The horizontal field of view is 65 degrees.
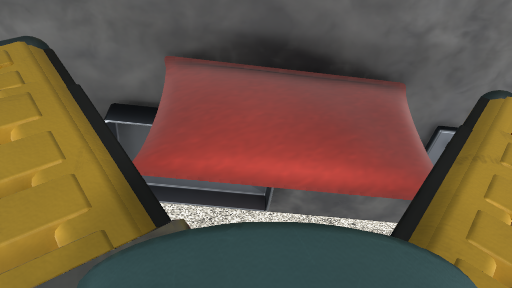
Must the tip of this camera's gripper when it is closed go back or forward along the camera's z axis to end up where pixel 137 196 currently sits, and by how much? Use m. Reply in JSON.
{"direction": "back", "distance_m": 0.046}

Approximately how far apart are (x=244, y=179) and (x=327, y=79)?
0.581 feet

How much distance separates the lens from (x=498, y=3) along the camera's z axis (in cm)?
41.0

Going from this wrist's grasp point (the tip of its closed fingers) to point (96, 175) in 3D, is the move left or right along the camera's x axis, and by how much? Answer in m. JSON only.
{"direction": "left", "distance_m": 0.031}

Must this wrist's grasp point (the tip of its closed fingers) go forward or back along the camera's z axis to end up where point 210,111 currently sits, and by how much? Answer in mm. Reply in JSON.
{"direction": "forward", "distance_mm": 255}

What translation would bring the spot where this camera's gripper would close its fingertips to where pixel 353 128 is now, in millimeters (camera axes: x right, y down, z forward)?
(88, -4, 261)

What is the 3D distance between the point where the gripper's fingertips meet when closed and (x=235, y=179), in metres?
0.222

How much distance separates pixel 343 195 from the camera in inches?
24.47

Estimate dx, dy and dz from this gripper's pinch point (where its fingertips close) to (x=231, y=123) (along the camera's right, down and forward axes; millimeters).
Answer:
(-25, -8, 246)

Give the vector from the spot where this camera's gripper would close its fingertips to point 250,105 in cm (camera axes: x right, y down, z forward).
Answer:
(-0.9, -2.6, 26.4)

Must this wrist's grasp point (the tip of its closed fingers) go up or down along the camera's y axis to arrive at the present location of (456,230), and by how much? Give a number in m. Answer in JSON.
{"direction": "down", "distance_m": 0.026}

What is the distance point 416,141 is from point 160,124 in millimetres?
244

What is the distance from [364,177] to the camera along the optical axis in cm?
35.0

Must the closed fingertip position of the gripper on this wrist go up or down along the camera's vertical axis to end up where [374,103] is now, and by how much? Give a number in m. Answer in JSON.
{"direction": "up", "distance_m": 0.032}

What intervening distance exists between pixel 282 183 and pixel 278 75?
0.145m

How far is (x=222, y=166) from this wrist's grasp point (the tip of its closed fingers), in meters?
0.226

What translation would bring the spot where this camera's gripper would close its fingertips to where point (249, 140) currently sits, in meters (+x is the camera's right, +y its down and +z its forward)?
(-0.009, 0.007, 0.236)

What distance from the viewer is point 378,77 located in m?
0.473

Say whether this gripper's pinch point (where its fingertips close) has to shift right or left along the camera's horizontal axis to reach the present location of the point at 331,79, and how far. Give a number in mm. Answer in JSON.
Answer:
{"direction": "right", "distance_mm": 81}

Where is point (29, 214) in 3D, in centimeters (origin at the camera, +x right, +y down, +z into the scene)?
(-3.5, 1.1, 6.3)
